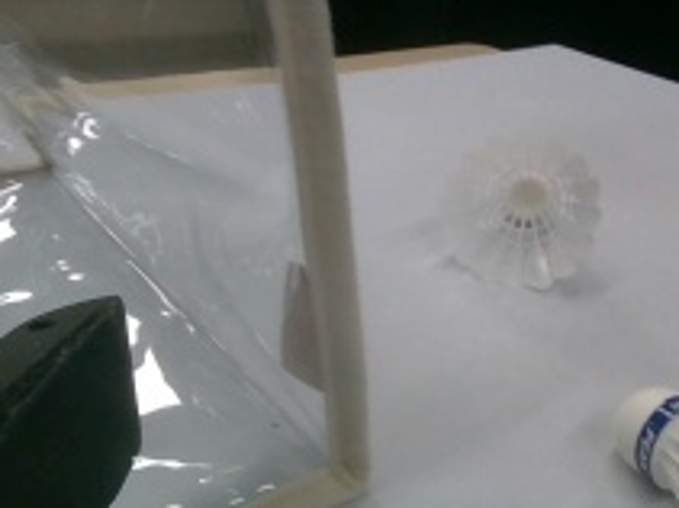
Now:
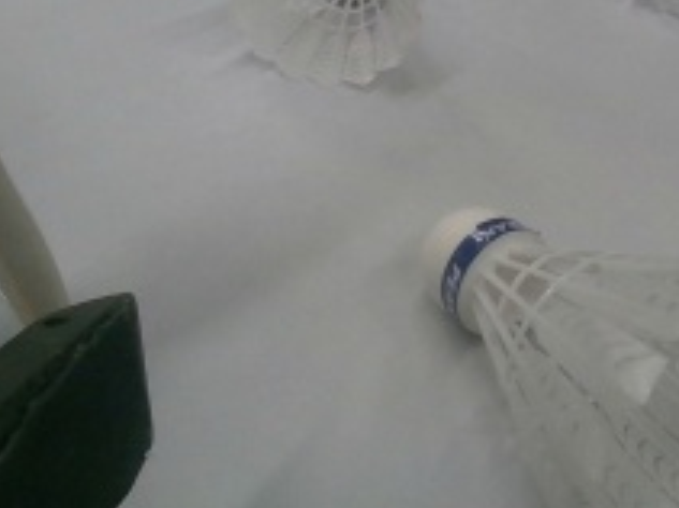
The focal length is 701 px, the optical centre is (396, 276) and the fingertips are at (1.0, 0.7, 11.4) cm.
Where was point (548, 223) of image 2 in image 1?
out of view
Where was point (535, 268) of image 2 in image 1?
out of view
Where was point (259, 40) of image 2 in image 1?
[459, 250]
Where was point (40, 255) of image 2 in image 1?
[361, 397]
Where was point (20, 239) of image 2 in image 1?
[355, 382]
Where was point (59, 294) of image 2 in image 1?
[365, 429]
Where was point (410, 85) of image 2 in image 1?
[577, 290]
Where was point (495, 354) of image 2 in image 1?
out of view
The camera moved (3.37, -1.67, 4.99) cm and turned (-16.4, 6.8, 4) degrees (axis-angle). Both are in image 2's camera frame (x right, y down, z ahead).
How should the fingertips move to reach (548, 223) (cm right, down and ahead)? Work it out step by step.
Same point in image 1: out of view, so can't triangulate
Estimated depth ≈ 19.8 cm
Right of the camera = (x - centre x) · depth / focal length = (548 - 396) · 19.8 / 701 = 4.3 cm
Down from the camera = (y - centre y) · depth / focal length = (223 - 276) · 19.8 / 701 = -1.5 cm
Offset = (right, down, depth) - fingertips = (4.3, -1.5, 19.8) - (1.0, 0.7, 11.4) = (3.3, -2.2, 8.4) cm
Would the fingertips close on that exact spot? no
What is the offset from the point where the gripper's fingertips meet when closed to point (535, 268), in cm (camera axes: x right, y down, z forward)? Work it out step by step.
Same point in image 1: out of view, so can't triangulate
Estimated depth ≈ 14.5 cm
Right of the camera = (x - centre x) · depth / focal length = (535 - 396) · 14.5 / 701 = 2.9 cm
Down from the camera = (y - centre y) · depth / focal length = (268 - 276) · 14.5 / 701 = -0.2 cm
Offset = (right, down, depth) - fingertips = (2.9, -0.2, 14.5) - (1.0, 0.7, 11.4) = (1.9, -0.9, 3.1) cm
Would the fingertips close on that exact spot? no
